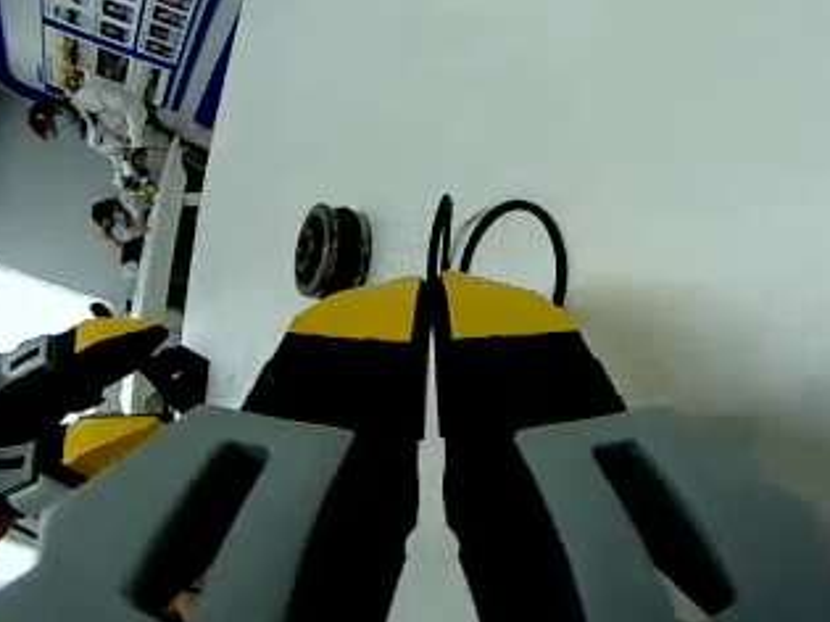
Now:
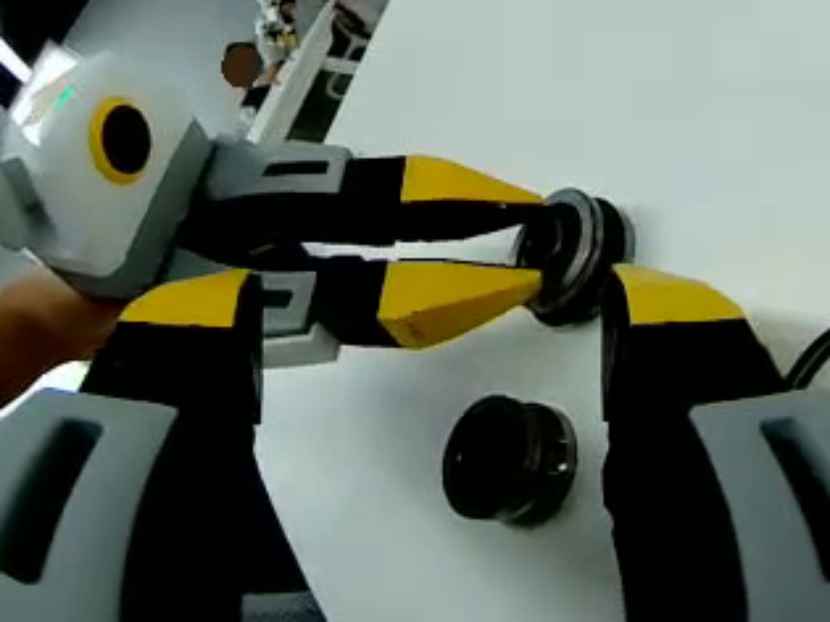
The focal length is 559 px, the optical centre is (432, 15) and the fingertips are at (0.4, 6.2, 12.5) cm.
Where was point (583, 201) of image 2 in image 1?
[325, 211]
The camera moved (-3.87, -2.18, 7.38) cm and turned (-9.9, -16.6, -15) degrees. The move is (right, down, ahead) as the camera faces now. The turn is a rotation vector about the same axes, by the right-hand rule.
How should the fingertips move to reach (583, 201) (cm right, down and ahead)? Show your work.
In image 1: (325, 211)
Lens distortion: too large to triangulate
Depth ≈ 16.1 cm
Right of the camera ≈ 4.7 cm
Down from the camera ≈ 5.7 cm
From the fingertips = (right, down, depth) - fingertips = (4.7, 5.7, 16.1) - (0.4, 6.2, 12.5) = (4.3, -0.5, 3.6) cm
Is that point where the fingertips would close? no
